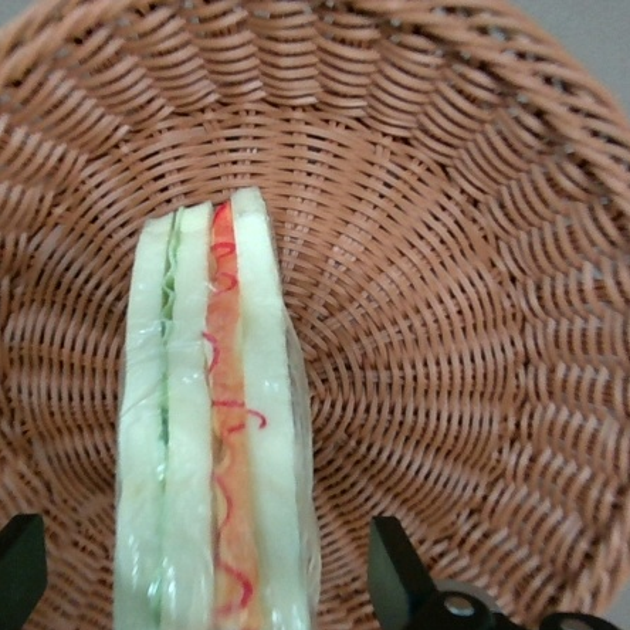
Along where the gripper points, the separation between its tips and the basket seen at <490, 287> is 0.065 m.
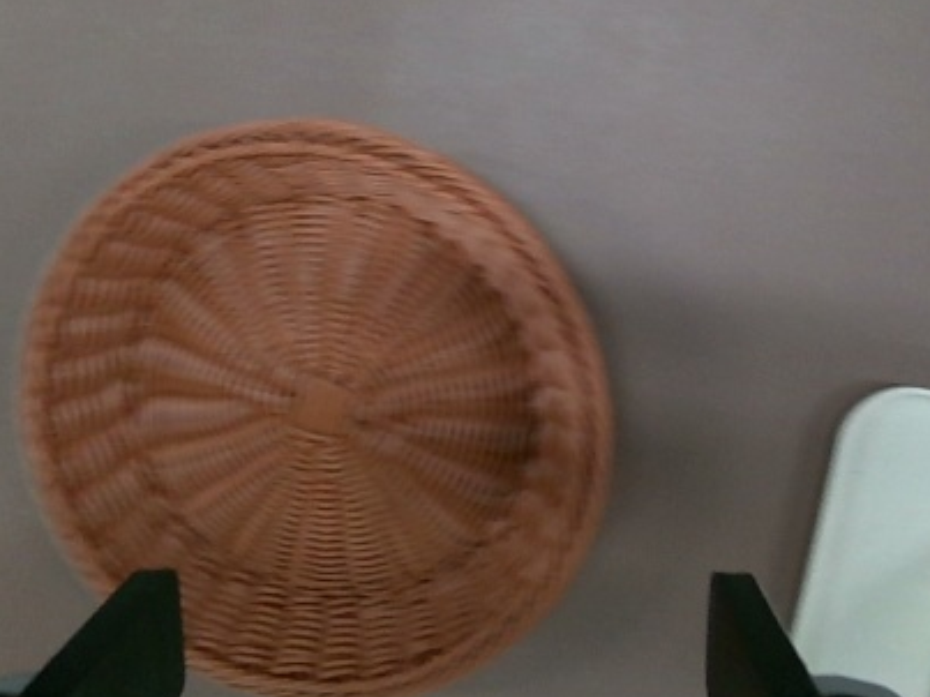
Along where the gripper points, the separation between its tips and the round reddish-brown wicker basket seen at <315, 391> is 0.307 m.
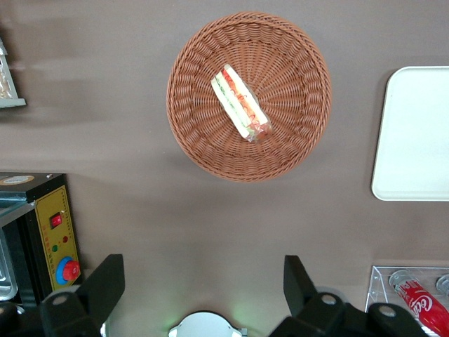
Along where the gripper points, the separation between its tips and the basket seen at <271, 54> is 0.373 m.
